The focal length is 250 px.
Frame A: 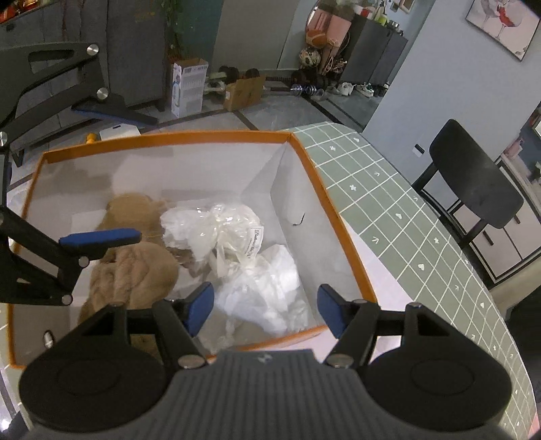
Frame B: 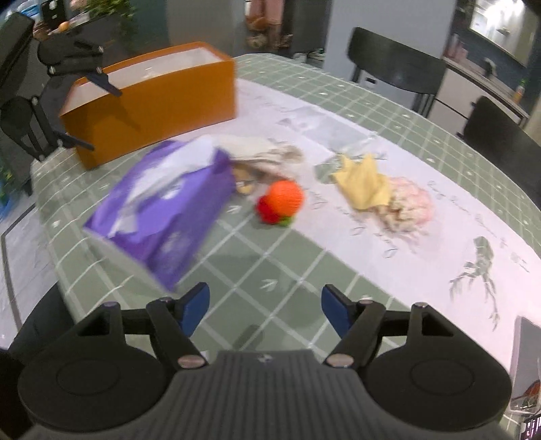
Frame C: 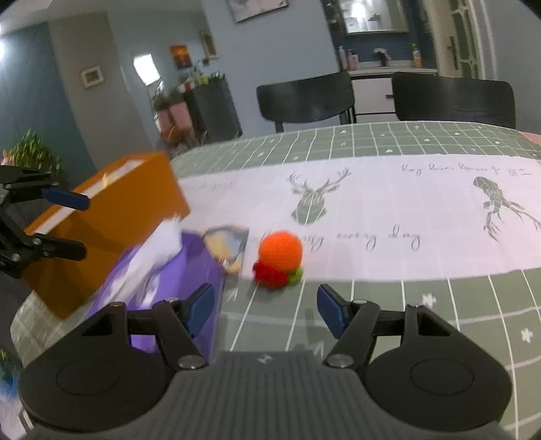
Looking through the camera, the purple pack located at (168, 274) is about 17.3 cm away.
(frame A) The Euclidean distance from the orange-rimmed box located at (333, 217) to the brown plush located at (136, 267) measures 18.8 cm.
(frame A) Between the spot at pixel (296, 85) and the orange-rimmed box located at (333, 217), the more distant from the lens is the spot at pixel (296, 85).
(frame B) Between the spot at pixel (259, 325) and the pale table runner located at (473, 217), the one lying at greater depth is the pale table runner located at (473, 217).
